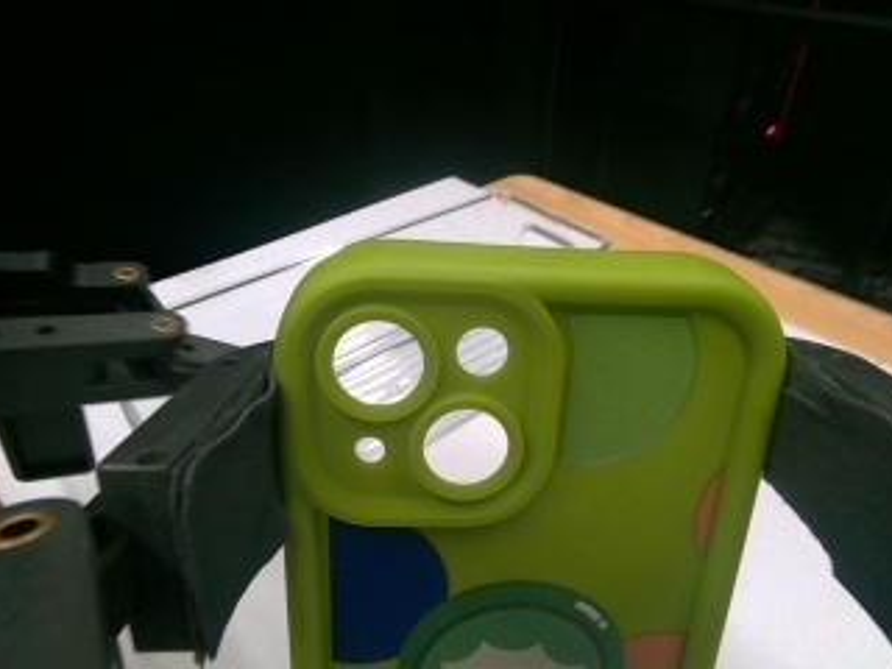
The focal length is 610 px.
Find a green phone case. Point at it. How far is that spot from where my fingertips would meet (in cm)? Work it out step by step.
Where the fingertips would meet: pixel (520, 369), depth ≈ 11.2 cm
Green phone case: pixel (528, 388), depth ≈ 8.3 cm
Ahead = object depth - fingertip depth = 8.3 - 11.2 = -2.9 cm
Right of the fingertips ≈ -0.1 cm
Down from the fingertips ≈ 0.1 cm
Straight-line distance = √(ahead² + right² + down²) = √((-2.9)² + (-0.1)² + 0.1²) = 2.9 cm
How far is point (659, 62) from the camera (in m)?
1.36
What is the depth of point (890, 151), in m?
1.40
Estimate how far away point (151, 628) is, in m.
0.06
